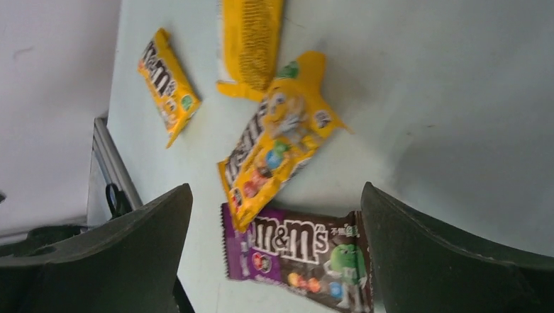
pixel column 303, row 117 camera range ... 16 cm
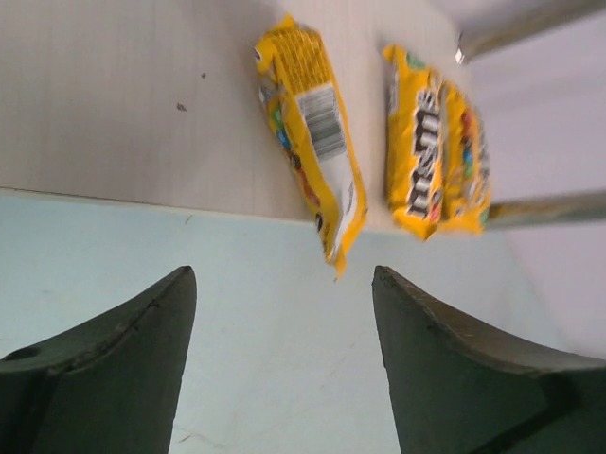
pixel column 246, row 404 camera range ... 26 cm
